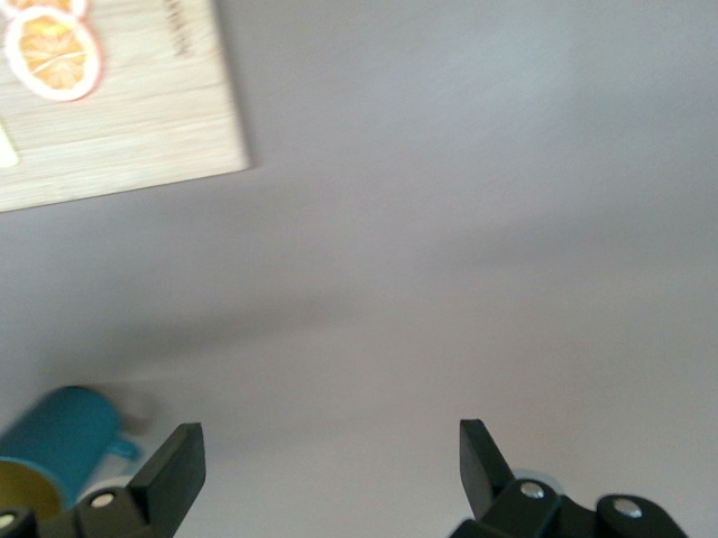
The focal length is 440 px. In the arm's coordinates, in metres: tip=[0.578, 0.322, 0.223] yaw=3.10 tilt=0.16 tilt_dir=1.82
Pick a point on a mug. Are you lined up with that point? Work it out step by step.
Mug: at (58, 442)
Where the gripper would land: (334, 271)
Offset right in the picture ≈ -0.212 m
Offset up in the picture ≈ -0.109 m
Picture right, in the arm's axes = (cos(yaw), sin(yaw)) = (cos(3.10), sin(3.10)) = (-0.999, 0.042)
Picture up, in the arm's axes = (-sin(yaw), cos(yaw)) = (-0.042, -0.999)
Move = offset right · picture right + offset up · picture up = -0.212 · (-0.999, 0.042) + (-0.109) · (-0.042, -0.999) = (0.216, 0.100) m
Goal = tip + move = (0.578, 0.322) + (0.216, 0.100) = (0.794, 0.422) m
Length of the move = √(0.216² + 0.100²) = 0.238 m
Lined up (within 0.02 m)? 0.238 ≥ 0.02, so no
